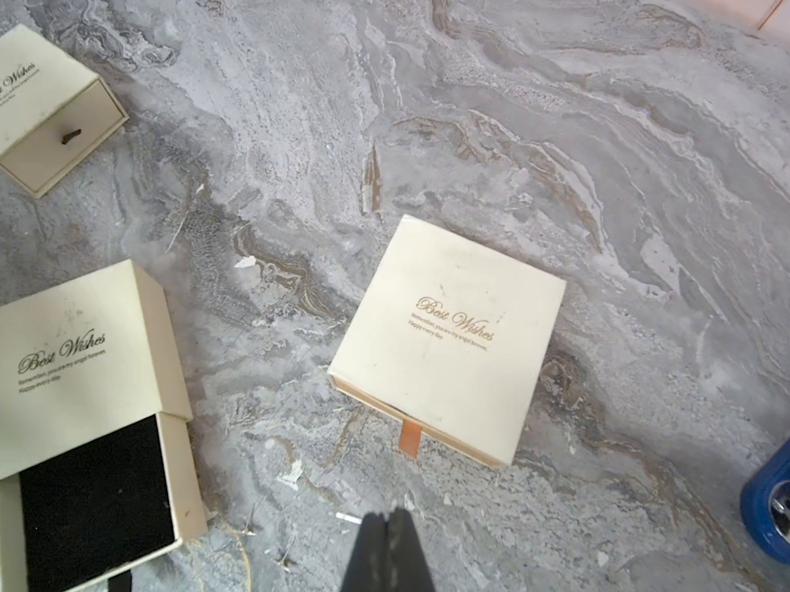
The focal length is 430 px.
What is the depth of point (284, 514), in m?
0.216
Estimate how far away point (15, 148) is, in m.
0.259
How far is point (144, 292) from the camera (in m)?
0.231
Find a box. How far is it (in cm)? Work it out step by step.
Position in the image: (442, 348)
Endpoints: (404, 452), (490, 249)
Span in pixels = √((490 − 404)² + (452 − 249)²) = 220 px
True span ≈ 10.6 cm
Depth = focal length × true span ÷ span in pixels = 430 × 10.6 ÷ 220 = 20.7 cm
